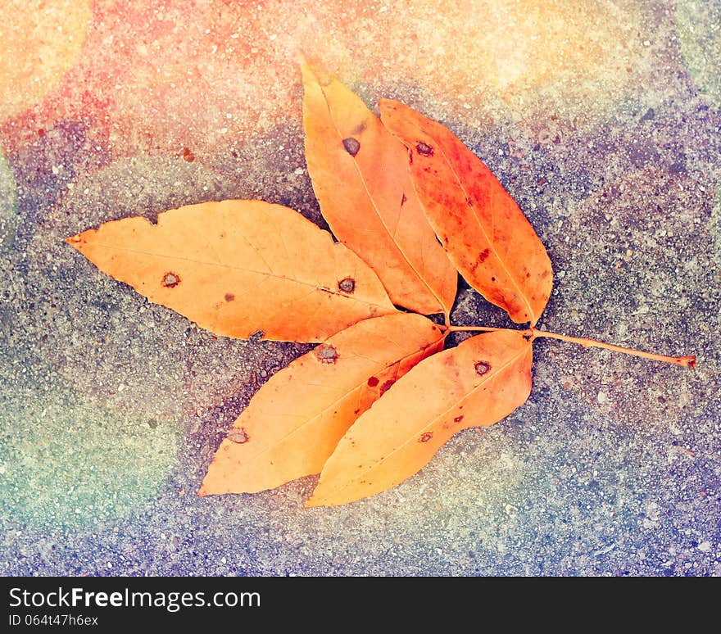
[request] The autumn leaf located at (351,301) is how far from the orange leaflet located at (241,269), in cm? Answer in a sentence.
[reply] A string stretched from the orange leaflet located at (241,269) to the autumn leaf located at (351,301) would measure 3.7 centimetres.
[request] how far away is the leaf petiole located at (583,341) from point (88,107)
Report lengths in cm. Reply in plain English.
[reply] Straight-line distance, point (88,107) to the leaf petiole located at (583,341): 19.7 centimetres.
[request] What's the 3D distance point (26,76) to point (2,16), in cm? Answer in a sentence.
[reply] Measured point to point, point (26,76) and point (2,16) are 2.3 centimetres apart.
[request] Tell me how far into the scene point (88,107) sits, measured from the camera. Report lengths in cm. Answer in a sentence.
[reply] The estimated depth of point (88,107) from the camera is 28.2 centimetres.
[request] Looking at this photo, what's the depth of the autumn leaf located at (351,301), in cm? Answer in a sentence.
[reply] In camera coordinates, the autumn leaf located at (351,301) has a depth of 25.2 centimetres.
